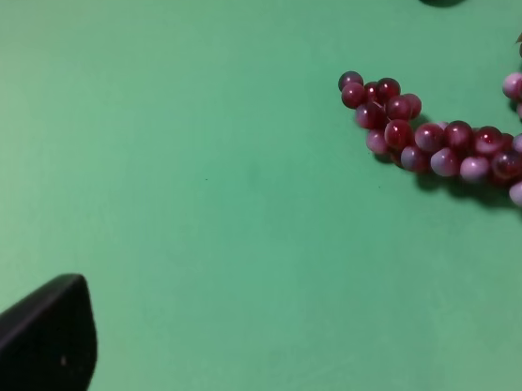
Lining my fingers up with the grapes seen at <469, 142> takes a sideways move of 9.3 centimeters right.
For the fingertips to be even with the grapes seen at <469, 142>, the arm must advance 21.0 centimeters.
